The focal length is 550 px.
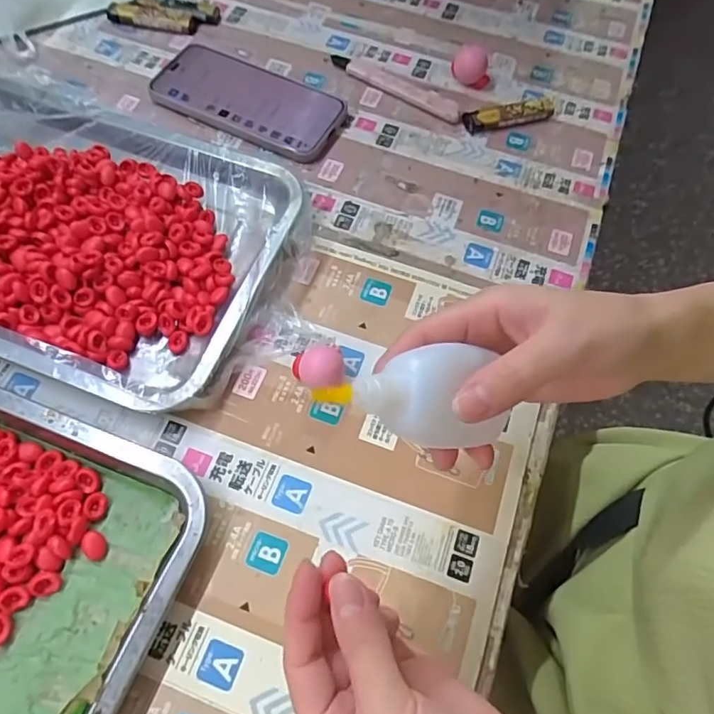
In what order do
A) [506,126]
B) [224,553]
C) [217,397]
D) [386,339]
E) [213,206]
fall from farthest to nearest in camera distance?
[506,126]
[213,206]
[386,339]
[217,397]
[224,553]

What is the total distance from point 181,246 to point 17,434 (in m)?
0.16

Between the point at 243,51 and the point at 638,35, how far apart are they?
39.2 centimetres

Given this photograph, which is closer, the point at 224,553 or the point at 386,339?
the point at 224,553

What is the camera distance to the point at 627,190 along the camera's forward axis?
147.7 cm

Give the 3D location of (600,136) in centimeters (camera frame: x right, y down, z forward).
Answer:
(21.4, -19.4, 48.7)

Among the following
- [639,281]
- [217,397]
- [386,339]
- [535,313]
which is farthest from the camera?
[639,281]

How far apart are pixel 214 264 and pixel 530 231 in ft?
0.80

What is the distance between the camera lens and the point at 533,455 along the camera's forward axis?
1.135 feet

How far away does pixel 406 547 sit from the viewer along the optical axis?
31.6cm

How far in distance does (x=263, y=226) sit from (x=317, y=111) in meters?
0.12

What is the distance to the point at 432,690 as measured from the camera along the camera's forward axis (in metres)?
0.23

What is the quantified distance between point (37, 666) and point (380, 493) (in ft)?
0.67

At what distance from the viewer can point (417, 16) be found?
0.56m

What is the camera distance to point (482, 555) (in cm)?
31.6

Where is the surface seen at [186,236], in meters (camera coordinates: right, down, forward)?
(-0.123, -0.087, 0.391)

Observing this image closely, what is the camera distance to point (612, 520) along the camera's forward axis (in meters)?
0.38

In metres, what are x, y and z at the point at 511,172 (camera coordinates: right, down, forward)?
(0.128, -0.153, 0.459)

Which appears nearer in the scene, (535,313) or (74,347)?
(535,313)

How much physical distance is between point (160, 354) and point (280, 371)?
0.266ft

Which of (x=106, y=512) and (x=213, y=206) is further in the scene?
(x=213, y=206)

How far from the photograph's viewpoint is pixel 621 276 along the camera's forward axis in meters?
1.34

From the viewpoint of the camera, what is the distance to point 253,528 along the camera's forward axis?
31.8cm
